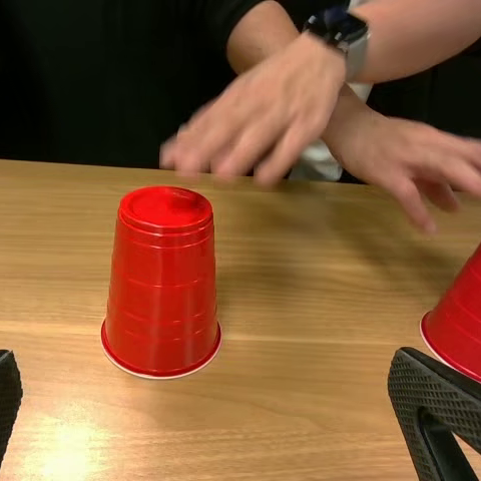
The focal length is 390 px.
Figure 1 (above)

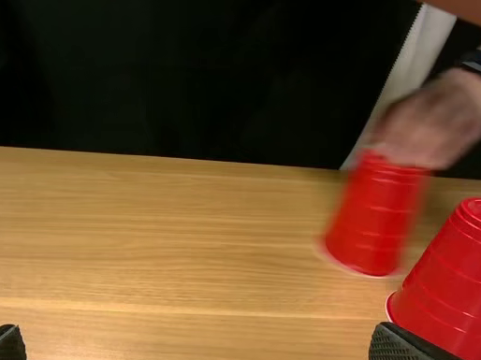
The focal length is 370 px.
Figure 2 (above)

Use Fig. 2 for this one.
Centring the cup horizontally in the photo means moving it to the left.
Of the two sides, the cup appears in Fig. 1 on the left.
